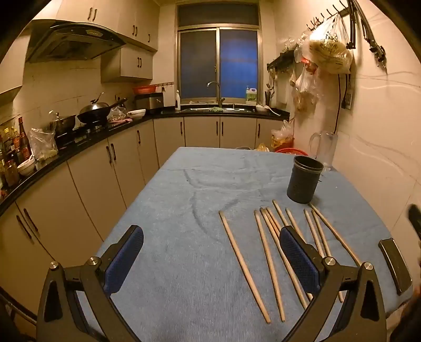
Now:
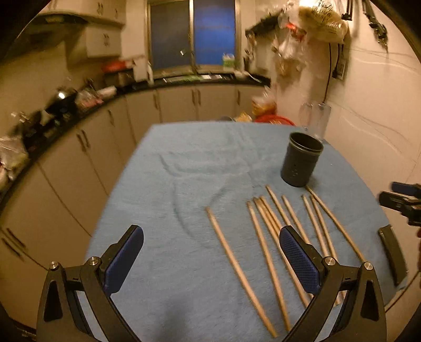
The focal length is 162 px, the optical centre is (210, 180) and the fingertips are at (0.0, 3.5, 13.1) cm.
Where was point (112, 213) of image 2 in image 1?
[138, 208]
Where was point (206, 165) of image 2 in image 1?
[223, 181]
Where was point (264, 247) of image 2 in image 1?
[265, 245]
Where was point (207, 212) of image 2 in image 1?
[220, 215]
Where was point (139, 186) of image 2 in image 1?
[164, 191]
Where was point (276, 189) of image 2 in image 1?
[281, 203]
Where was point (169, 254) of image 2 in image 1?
[183, 243]
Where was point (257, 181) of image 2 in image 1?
[266, 197]
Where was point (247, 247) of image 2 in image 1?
[251, 244]
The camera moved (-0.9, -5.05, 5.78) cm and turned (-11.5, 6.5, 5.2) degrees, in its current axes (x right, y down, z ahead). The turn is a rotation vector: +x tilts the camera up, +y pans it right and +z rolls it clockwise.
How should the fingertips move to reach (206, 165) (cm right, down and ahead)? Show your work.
Match in image 1: (223, 181)
Lens distortion: small
With the camera's turn undone = (223, 181) rotated by (11.5, -6.5, -5.2) degrees = (203, 148)
Shift in y = 148 − 165 = -17 px
Pixels from centre = 148 − 180 = -32 px
Depth = (focal length × move down − pixels from centre × move ahead) ÷ shift = (162 × (-5.05) − (-32) × 5.78) ÷ (-17) = (-818.1 − (-184.96)) ÷ (-17) = -633.14 ÷ (-17) = 37.2 cm
Right of the camera = (x − centre x) × depth ÷ focal length = (206 − 210) × 37.2 ÷ 162 = -0.9 cm
Down from the camera = (y − centre y) × depth ÷ focal length = (165 − 180) × 37.2 ÷ 162 = -3.4 cm
From the fingertips = (right, down, depth) − fingertips = (-0.9, -3.4, 37.2) − (0.0, 3.5, 13.1) = (-0.9, -6.9, 24.1) cm
Would the fingertips close on that exact spot? no
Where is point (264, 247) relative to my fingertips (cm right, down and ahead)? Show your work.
Match in image 1: (265, 245)
Lens distortion: large, but it has little effect on this depth
With the camera's turn undone = (265, 245) rotated by (11.5, -6.5, -5.2) degrees = (247, 204)
Shift in y = 204 − 247 = -43 px
Pixels from centre = 204 − 180 = 24 px
Depth = (focal length × move down − pixels from centre × move ahead) ÷ shift = (162 × (-5.05) − 24 × 5.78) ÷ (-43) = (-818.1 − 138.72) ÷ (-43) = -956.82 ÷ (-43) = 22.3 cm
Right of the camera ≈ 8.3 cm
Down from the camera ≈ 10.3 cm
From the fingertips = (right, down, depth) − fingertips = (8.3, 10.3, 22.3) − (0.0, 3.5, 13.1) = (8.3, 6.8, 9.2) cm
Would the fingertips close on that exact spot? no
